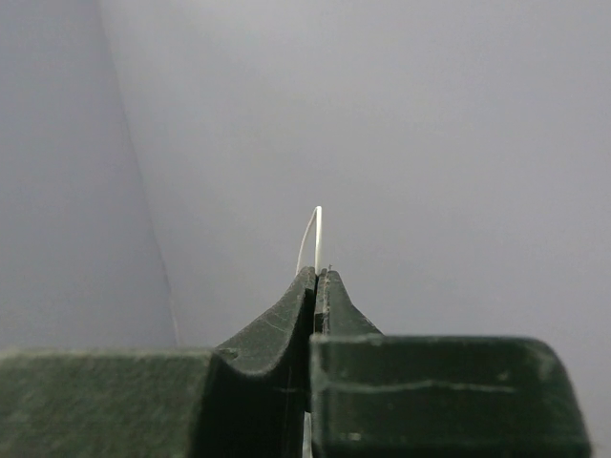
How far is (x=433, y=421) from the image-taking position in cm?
2.9

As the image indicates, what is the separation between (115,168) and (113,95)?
0.125 metres

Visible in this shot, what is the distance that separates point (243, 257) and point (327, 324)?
68.4 cm

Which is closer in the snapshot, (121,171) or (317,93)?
(317,93)

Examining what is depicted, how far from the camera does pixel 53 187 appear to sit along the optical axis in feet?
2.224

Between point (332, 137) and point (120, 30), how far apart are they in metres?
0.415

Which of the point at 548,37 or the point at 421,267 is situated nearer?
the point at 548,37

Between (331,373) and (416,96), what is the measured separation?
50.7 centimetres

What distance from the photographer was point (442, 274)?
56.6cm

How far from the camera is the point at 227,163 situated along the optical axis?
69.4 cm

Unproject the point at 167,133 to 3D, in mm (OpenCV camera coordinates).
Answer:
(-239, -167, 739)

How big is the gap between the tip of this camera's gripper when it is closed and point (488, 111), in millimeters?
395

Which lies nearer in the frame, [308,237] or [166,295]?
[308,237]

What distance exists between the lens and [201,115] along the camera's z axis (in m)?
0.683

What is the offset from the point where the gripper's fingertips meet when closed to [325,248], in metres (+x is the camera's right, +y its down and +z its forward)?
(0.026, 0.013, 0.509)

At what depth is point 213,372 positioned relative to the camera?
3.6cm

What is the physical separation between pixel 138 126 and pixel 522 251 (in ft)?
2.187

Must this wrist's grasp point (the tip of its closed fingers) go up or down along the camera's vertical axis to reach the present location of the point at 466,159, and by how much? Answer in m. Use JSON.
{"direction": "up", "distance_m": 0.102}

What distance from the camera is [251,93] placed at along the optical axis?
61.4 cm

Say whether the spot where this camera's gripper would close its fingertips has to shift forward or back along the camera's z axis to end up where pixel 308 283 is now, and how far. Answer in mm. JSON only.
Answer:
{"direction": "back", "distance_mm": 28}

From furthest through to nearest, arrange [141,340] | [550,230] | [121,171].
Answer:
[141,340]
[121,171]
[550,230]

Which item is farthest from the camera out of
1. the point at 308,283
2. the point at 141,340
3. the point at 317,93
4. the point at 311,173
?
the point at 141,340

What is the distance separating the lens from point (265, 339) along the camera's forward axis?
0.272 ft

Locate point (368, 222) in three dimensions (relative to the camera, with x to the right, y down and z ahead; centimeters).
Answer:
(9.3, -0.9, 59.8)

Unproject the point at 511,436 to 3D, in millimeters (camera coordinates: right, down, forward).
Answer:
(15, 15, 28)

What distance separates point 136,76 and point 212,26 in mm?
197

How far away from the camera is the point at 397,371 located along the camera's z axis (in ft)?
0.104
